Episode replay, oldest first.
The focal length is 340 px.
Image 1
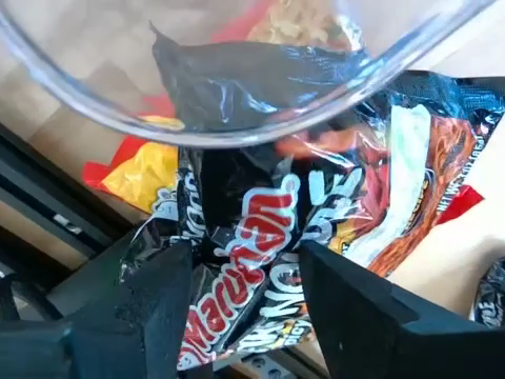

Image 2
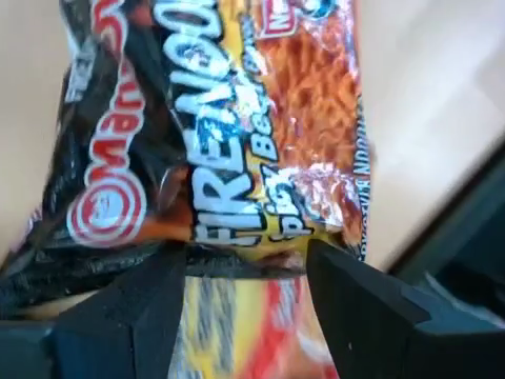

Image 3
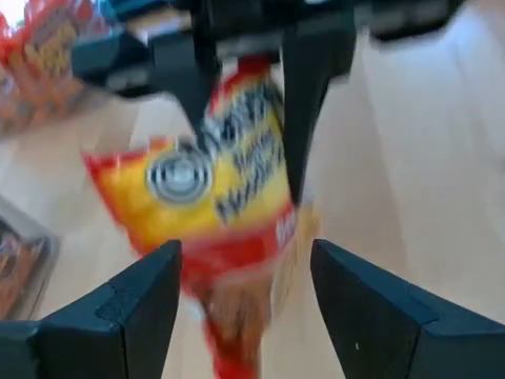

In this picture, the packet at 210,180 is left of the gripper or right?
left

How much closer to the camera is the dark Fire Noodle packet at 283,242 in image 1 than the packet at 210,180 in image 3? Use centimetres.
2.4

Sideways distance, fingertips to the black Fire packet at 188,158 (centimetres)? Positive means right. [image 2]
-1.7

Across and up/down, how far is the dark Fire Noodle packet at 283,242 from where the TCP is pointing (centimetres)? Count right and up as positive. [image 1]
+1.1, +0.6

